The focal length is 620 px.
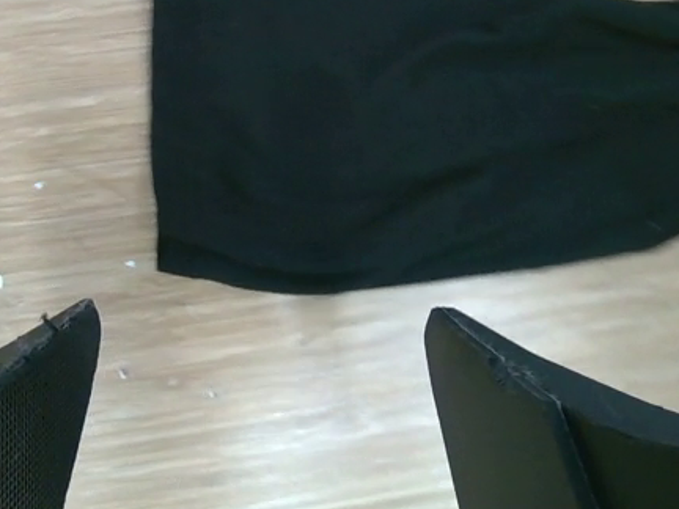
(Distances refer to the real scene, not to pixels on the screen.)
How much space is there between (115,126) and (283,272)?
11.2 centimetres

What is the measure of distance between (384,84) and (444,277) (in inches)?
4.10

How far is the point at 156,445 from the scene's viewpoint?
30.0 centimetres

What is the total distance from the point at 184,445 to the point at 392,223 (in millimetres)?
152

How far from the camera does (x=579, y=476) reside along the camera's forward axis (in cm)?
8.3

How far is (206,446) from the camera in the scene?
0.998 ft

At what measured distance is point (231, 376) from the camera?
30.7 cm

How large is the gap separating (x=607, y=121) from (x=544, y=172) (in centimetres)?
4.5

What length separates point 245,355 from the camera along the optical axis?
308mm

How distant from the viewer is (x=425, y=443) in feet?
1.062

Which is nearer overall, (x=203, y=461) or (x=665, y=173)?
(x=203, y=461)

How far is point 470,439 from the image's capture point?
0.124m

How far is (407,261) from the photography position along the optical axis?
1.050 ft

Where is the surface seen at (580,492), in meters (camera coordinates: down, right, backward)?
(0.031, 0.031, -0.082)

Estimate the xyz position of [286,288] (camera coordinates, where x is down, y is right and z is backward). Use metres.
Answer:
(0.017, -0.027, -0.311)

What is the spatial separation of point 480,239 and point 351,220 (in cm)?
6.7

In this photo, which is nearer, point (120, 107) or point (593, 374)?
point (120, 107)

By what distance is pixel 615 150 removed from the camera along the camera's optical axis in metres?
0.338

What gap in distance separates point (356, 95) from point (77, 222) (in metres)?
0.154

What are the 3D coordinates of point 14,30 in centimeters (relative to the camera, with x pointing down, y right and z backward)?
(-11.2, -16.2, -29.1)

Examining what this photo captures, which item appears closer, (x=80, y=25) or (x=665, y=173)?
(x=80, y=25)
